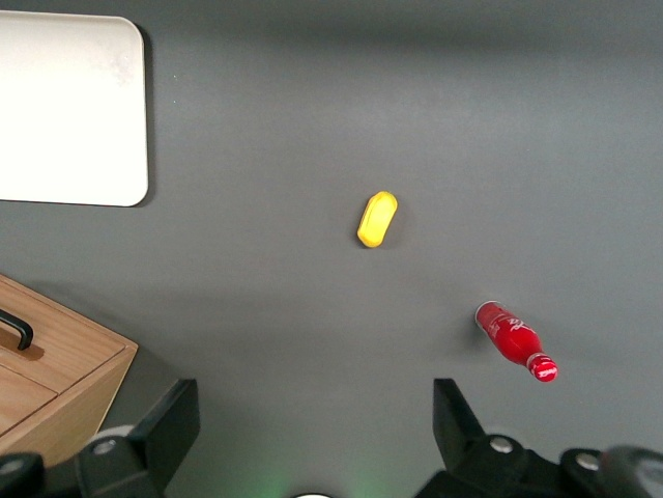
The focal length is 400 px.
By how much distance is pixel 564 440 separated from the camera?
0.678m

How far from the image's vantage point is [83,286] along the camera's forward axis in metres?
0.638

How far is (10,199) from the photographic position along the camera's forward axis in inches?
24.15

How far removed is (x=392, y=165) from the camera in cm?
59.9

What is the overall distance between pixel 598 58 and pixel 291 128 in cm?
45.5

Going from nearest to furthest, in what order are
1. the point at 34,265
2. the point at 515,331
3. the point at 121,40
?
the point at 515,331 < the point at 121,40 < the point at 34,265

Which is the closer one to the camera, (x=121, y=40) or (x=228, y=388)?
(x=121, y=40)

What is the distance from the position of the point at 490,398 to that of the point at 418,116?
473 mm

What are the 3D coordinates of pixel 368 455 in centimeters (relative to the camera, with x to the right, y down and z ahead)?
(5.5, 35.7, 68.6)

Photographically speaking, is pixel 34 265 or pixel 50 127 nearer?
pixel 50 127

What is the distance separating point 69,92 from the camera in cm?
58.4

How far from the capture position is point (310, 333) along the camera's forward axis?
0.647 m

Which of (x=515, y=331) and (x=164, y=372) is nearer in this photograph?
(x=515, y=331)

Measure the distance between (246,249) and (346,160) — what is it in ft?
0.679

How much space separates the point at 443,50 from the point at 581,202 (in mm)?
310

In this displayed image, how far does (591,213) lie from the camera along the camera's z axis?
60.9cm

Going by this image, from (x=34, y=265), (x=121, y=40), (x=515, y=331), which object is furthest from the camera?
(x=34, y=265)

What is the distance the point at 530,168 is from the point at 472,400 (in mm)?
387

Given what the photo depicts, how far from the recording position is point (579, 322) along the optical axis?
640 millimetres

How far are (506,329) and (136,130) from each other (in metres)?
0.602

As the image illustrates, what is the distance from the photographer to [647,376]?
65.6cm

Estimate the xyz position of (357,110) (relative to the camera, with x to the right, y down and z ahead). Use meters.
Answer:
(0.032, -0.204, 0.586)

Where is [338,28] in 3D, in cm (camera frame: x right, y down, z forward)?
(0.3, -31.5, 56.6)
